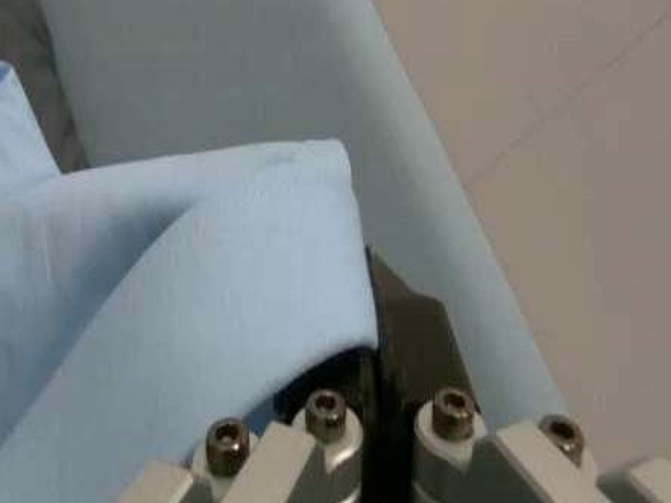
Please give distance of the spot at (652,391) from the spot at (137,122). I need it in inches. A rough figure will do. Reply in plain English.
In the real scene, the spot at (652,391) and the spot at (137,122) are separated by 25 in, point to point.

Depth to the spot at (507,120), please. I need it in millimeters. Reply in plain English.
In this image, the depth of the spot at (507,120) is roughly 522 mm.

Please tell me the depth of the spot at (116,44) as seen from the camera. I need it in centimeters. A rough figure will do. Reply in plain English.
From the lens, the spot at (116,44) is about 66 cm away.

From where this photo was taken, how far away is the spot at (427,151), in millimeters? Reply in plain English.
The spot at (427,151) is at a depth of 540 mm.

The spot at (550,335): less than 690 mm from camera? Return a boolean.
True

